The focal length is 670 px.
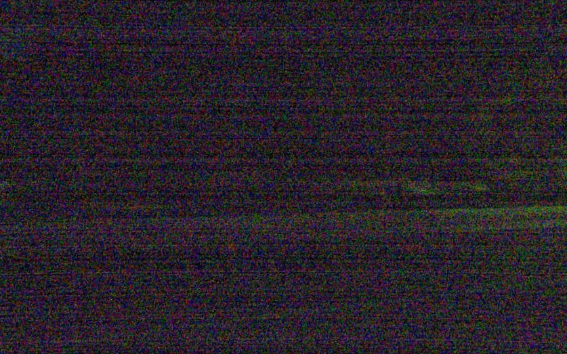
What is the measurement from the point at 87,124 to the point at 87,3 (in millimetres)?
23083

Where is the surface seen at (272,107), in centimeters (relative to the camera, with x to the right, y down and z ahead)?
(-58, -358, 3576)

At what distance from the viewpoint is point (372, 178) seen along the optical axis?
1406 inches

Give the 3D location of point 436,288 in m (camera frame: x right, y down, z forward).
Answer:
(1.72, 1.20, 7.52)

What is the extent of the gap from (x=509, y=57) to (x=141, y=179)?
19.2 m

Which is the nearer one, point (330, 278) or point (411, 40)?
point (330, 278)

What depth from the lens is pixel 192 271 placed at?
693cm

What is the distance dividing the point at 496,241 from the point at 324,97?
28.1 meters

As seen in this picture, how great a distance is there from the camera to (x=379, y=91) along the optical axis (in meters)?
33.0

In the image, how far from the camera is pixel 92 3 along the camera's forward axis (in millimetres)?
54037

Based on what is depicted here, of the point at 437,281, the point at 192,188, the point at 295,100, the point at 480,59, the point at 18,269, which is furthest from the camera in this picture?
the point at 295,100

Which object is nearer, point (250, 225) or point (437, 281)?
point (250, 225)

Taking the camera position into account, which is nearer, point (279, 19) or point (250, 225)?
point (250, 225)

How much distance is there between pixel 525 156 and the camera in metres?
37.8

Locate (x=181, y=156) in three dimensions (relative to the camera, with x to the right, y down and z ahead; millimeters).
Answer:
(-5262, -1043, 34489)

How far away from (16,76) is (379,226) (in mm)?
51986

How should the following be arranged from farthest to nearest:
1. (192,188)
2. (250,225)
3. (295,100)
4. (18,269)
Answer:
(295,100) → (192,188) → (250,225) → (18,269)

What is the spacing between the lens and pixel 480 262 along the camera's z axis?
8382 millimetres

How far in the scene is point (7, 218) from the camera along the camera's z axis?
237 inches

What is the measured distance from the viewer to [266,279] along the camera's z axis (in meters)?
7.46

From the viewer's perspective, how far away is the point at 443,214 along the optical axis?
8.52m

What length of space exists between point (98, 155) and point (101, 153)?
0.23 metres

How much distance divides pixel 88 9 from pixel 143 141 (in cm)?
2507
